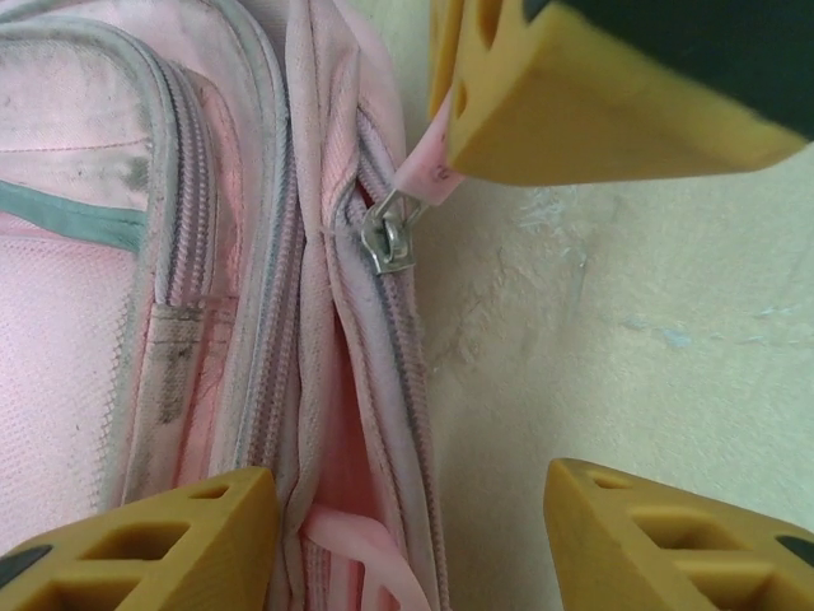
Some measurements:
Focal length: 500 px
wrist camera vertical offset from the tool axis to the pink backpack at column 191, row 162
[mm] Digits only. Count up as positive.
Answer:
49
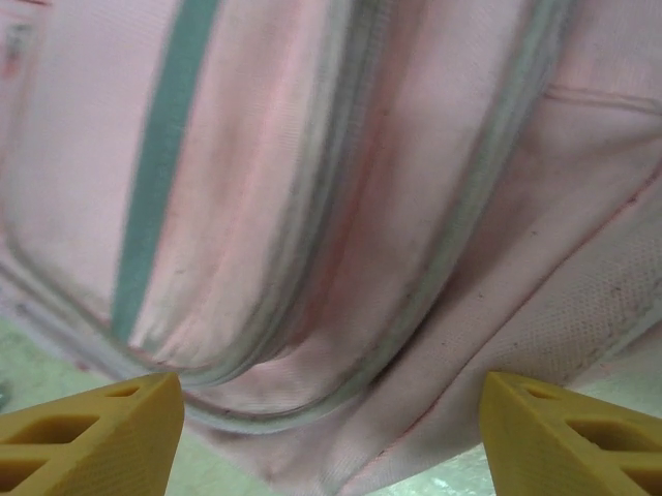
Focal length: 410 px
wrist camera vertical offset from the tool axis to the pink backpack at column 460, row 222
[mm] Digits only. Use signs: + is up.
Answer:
36
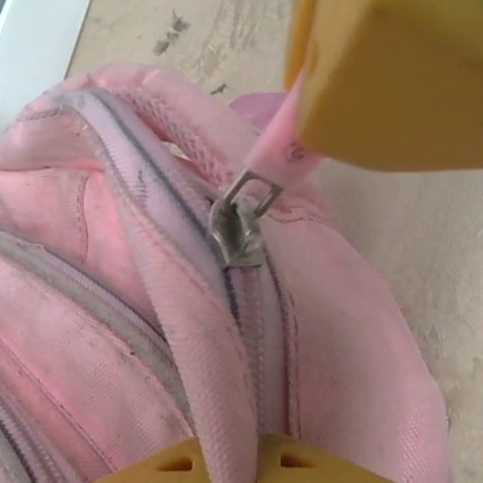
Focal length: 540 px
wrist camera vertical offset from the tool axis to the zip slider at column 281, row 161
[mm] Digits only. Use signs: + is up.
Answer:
50
